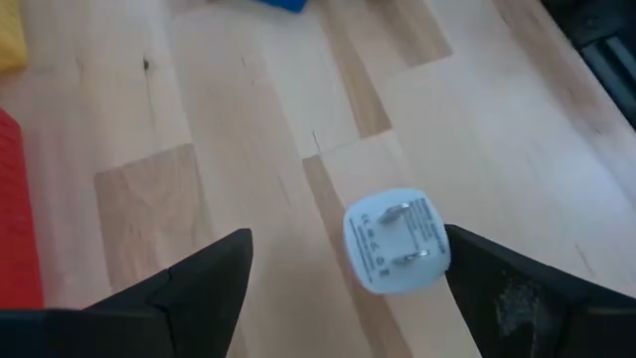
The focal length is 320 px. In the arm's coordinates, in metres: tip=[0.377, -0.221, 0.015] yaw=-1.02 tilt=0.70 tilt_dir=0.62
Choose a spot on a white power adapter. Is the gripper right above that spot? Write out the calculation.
White power adapter: at (396, 239)
Where the gripper would land: (349, 238)
Error right in the image ≈ 0.014 m
Error up in the image ≈ -0.003 m
Image right, in the arm's axes = (cos(yaw), sin(yaw)) = (cos(-1.02), sin(-1.02)) = (0.523, -0.852)
Image up, in the arm's axes = (-sin(yaw), cos(yaw)) = (0.852, 0.523)
Move = error right × image right + error up × image up = 0.014 × (0.523, -0.852) + (-0.003) × (0.852, 0.523) = (0.005, -0.013) m
Goal = tip + move = (0.377, -0.221) + (0.005, -0.013) = (0.382, -0.234) m
Distance to move = √(0.005² + (-0.013)²) = 0.014 m
Lined up (within 0.02 m)? 0.014 < 0.02, so yes
